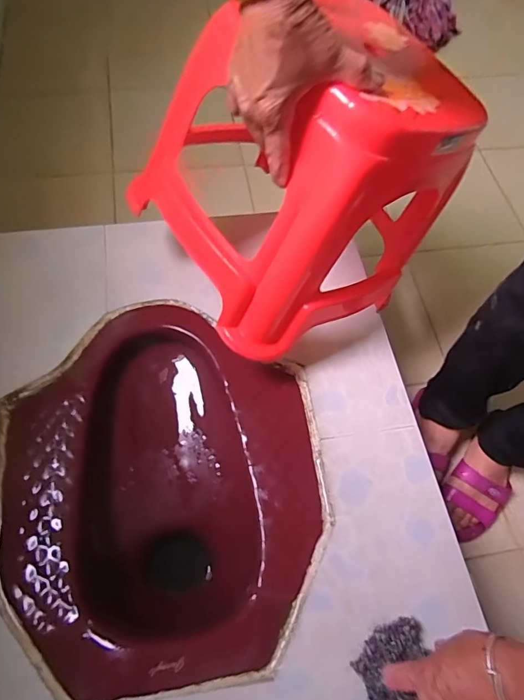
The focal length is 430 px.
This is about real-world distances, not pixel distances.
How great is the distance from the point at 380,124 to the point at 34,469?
52.6 centimetres

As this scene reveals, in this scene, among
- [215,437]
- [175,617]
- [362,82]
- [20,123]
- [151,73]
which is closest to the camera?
[362,82]

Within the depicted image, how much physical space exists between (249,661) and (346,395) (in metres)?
0.331

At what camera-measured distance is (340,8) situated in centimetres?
49.0

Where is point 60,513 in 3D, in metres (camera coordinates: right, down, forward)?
(-0.243, 0.197, 0.501)

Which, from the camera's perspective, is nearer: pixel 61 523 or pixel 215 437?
pixel 61 523

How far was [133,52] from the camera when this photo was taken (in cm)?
134.4

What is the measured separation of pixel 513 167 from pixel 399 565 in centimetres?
113.9

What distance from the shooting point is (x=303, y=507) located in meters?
0.517

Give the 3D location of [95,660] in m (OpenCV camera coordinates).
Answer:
(-0.173, 0.321, 0.421)

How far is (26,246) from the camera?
0.669 meters

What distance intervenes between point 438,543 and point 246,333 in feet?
1.085

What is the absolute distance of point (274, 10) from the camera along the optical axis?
31.8cm

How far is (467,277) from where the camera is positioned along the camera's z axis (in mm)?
940

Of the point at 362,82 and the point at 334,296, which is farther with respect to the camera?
the point at 334,296

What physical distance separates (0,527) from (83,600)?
5.12 inches

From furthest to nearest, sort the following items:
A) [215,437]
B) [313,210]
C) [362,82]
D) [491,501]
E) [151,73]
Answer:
1. [151,73]
2. [491,501]
3. [215,437]
4. [313,210]
5. [362,82]

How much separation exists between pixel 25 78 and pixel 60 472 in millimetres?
1197

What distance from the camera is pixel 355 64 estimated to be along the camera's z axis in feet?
1.175

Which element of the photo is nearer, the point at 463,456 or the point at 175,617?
the point at 175,617

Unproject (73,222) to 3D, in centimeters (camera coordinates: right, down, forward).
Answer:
(-43.3, -28.4, 99.9)

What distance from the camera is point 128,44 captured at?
138.4 centimetres

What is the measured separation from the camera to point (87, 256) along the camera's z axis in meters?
0.680
